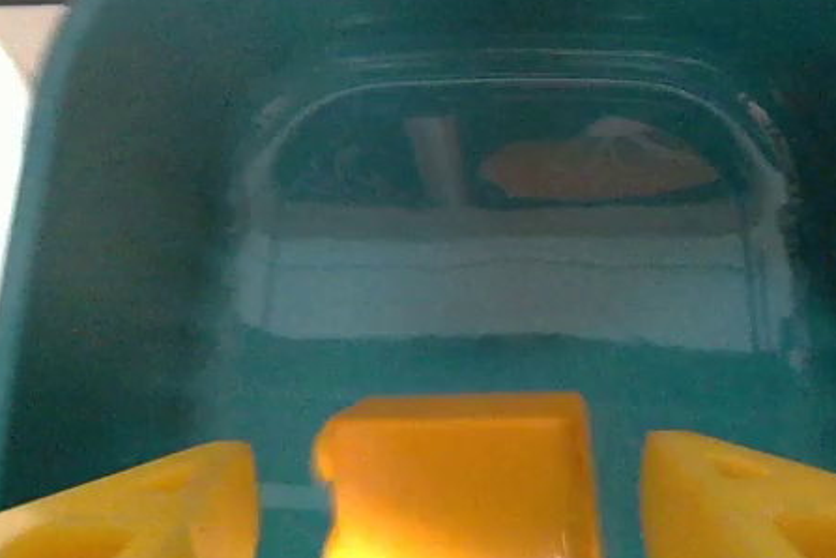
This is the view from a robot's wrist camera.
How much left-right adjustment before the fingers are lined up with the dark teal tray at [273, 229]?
Should be 4.1 cm left.

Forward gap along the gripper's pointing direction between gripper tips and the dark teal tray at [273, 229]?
It's 9.3 cm.

